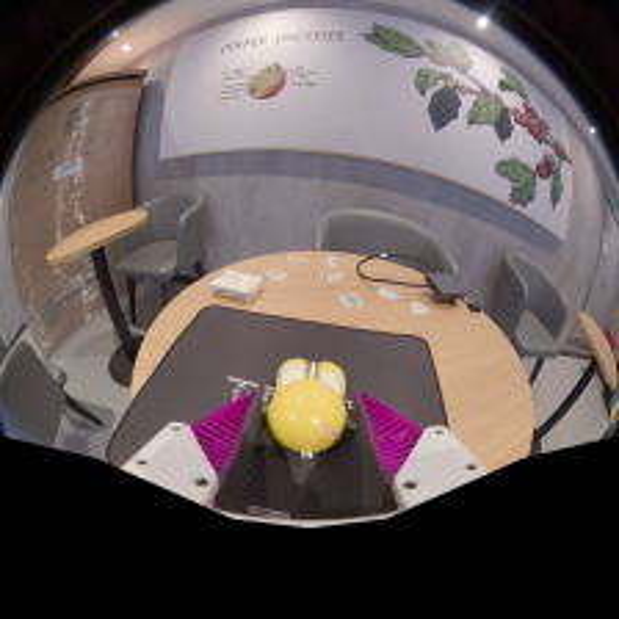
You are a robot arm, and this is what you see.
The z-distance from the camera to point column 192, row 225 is 1.191 m.
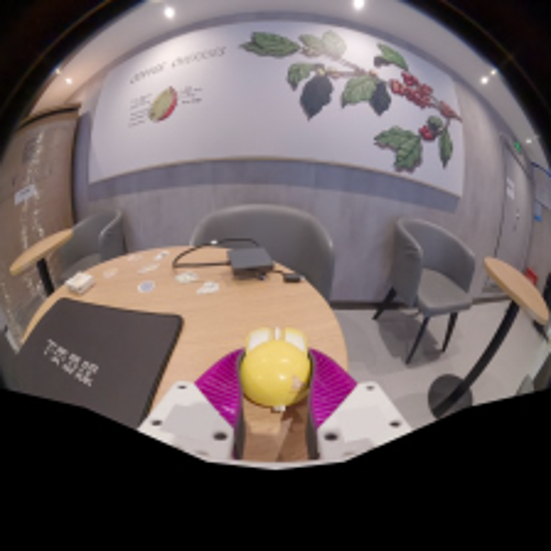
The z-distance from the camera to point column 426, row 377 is 1.002 m.
